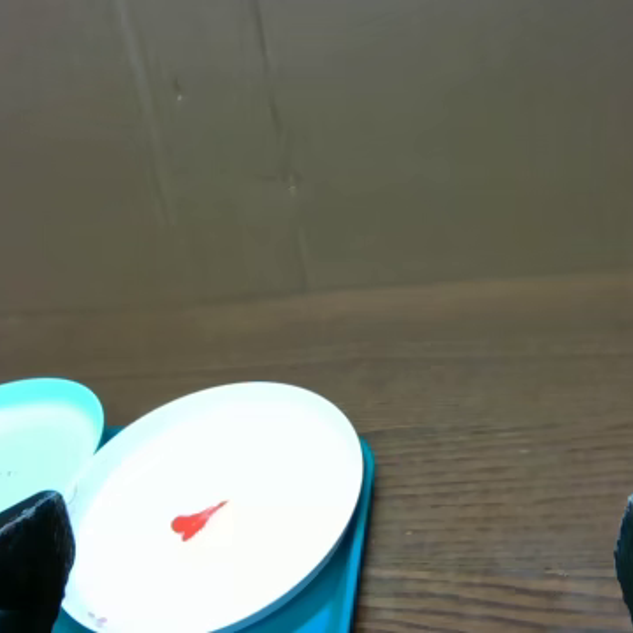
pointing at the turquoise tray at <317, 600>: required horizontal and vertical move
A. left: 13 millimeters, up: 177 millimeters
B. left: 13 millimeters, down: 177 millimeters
B
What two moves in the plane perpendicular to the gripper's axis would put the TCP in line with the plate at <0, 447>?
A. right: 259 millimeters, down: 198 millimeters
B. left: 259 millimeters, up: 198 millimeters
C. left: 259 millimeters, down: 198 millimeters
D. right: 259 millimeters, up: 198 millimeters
C
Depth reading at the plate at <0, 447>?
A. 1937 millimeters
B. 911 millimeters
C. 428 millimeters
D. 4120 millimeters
C
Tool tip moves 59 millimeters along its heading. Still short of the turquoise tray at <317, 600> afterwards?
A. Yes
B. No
A
